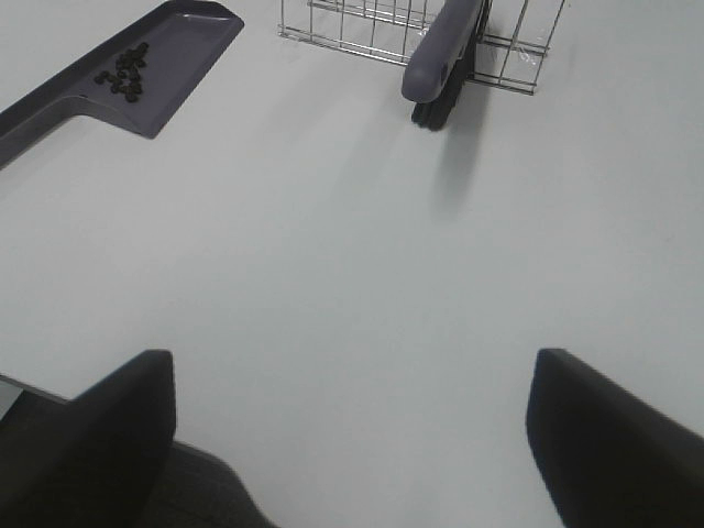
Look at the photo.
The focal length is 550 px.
Do you have the brush in sight? Yes or no?
Answer: yes
